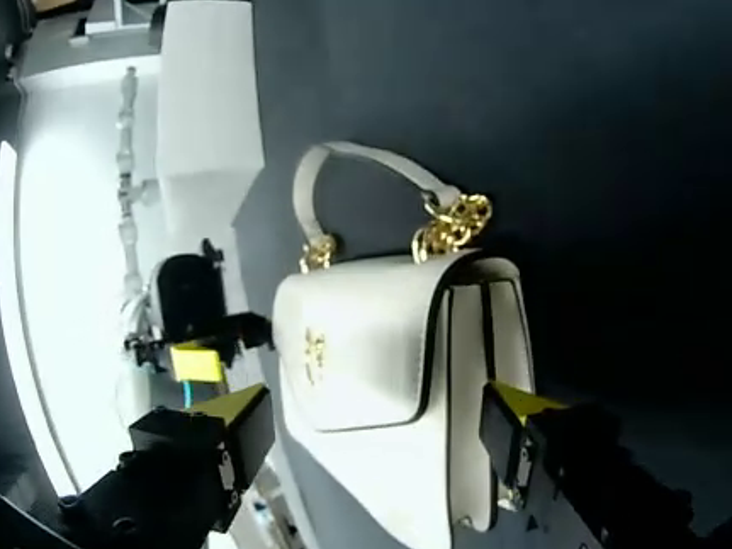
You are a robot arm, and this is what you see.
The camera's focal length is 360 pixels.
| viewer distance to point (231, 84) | 42 cm |
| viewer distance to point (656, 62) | 7 cm |
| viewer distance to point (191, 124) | 39 cm |
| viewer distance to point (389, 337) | 13 cm |
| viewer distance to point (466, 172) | 16 cm |
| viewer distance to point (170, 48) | 38 cm |
